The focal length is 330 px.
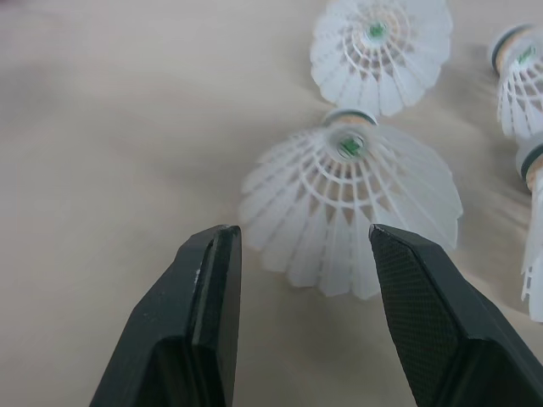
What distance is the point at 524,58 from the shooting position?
0.479 feet

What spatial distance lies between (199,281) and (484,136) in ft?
0.471

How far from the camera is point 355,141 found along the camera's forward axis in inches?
6.11

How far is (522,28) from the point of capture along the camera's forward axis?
162mm

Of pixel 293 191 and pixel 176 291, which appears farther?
pixel 293 191

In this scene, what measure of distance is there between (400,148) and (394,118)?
18 mm

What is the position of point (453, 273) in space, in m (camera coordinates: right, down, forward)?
(0.037, 0.014, 0.068)

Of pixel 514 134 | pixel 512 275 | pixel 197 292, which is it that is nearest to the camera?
pixel 197 292

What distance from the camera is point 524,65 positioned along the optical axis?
145 millimetres

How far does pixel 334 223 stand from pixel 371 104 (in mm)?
68

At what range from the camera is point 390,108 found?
16.2 cm

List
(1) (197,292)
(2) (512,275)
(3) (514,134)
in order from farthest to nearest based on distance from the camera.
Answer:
1. (3) (514,134)
2. (2) (512,275)
3. (1) (197,292)

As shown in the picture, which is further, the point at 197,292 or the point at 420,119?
the point at 420,119

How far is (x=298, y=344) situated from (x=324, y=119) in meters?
0.111

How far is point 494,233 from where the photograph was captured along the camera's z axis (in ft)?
0.396

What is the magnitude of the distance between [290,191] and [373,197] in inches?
1.38

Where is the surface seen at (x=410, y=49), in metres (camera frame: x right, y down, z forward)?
(0.072, -0.081, 0.173)

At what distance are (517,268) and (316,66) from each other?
0.137 metres

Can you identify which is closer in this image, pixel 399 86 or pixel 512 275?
pixel 512 275

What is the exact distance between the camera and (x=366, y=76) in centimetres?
17.3

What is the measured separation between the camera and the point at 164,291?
0.212ft

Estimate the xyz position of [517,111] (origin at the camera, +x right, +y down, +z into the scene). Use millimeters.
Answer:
(104, -39, 141)

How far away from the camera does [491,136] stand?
147 mm
